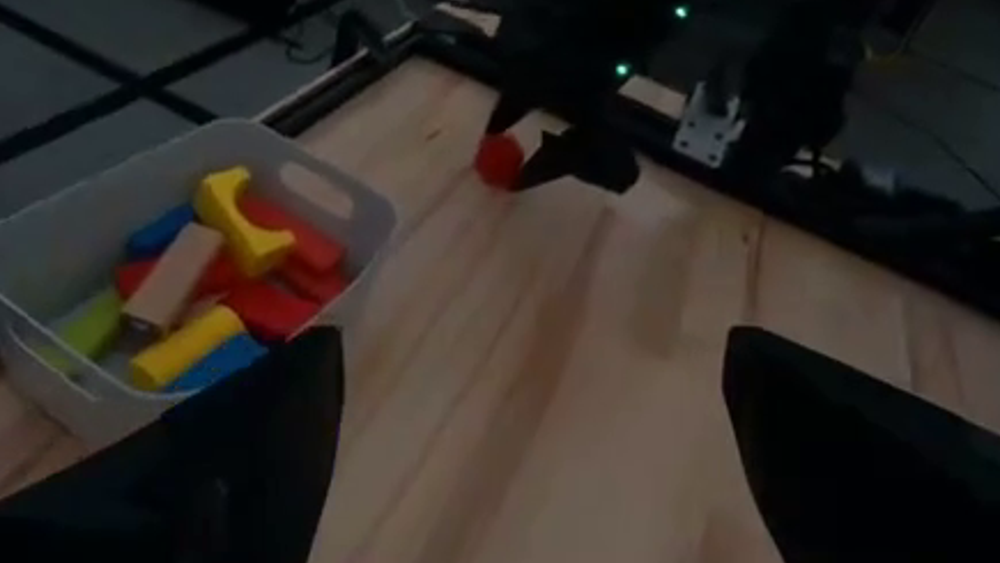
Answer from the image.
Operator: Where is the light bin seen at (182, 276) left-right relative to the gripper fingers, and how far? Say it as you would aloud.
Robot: One hundred seventy-two millimetres to the left.
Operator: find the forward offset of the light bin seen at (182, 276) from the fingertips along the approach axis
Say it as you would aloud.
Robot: Two hundred seventy-nine millimetres.
